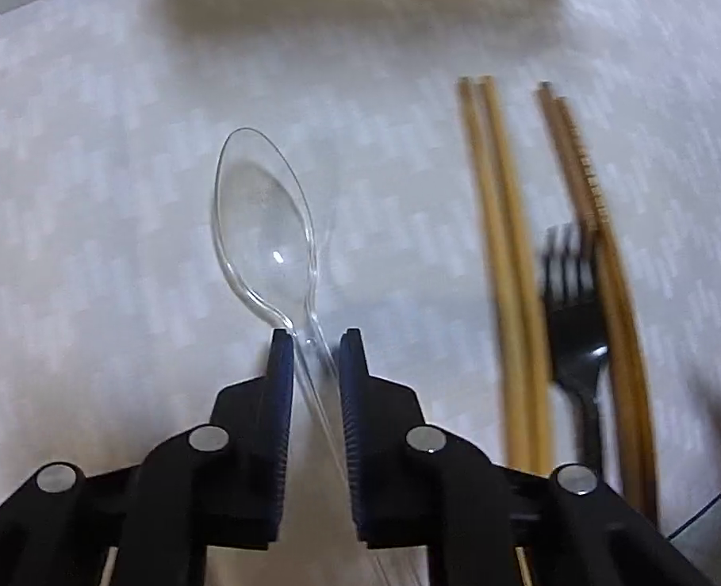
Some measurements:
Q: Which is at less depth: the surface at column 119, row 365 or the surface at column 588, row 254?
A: The surface at column 119, row 365, it seems.
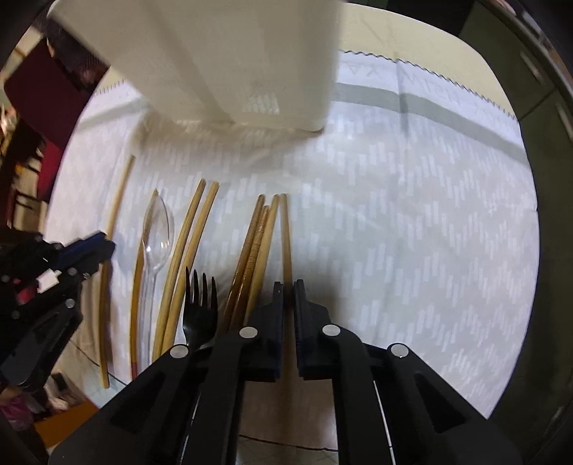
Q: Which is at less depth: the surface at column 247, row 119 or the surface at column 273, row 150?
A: The surface at column 247, row 119, it seems.
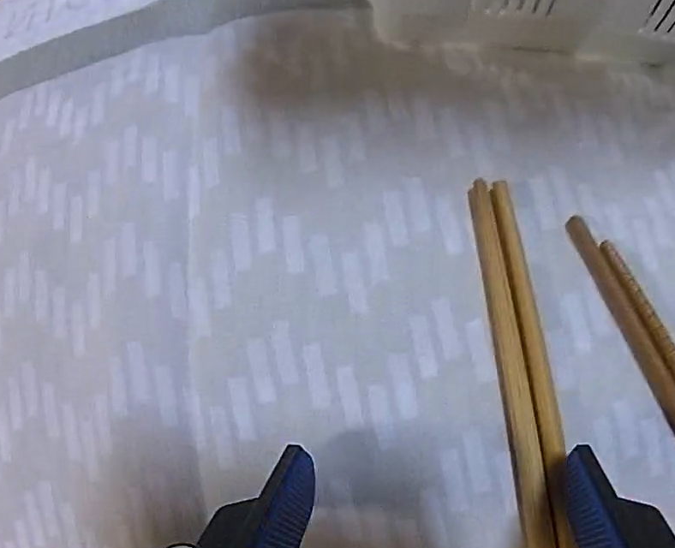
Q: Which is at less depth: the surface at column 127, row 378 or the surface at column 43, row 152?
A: The surface at column 127, row 378, it seems.
